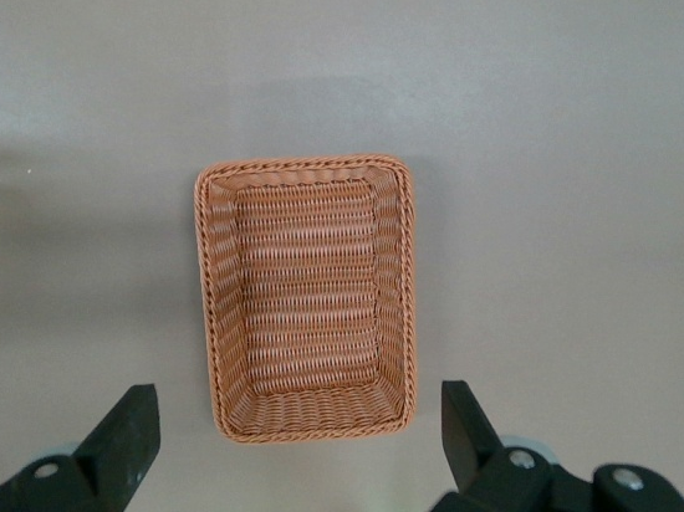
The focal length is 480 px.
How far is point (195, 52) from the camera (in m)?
0.57
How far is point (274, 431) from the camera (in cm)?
58.6
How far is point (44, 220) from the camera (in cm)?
59.0
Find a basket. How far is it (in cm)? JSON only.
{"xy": [305, 295], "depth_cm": 61.2}
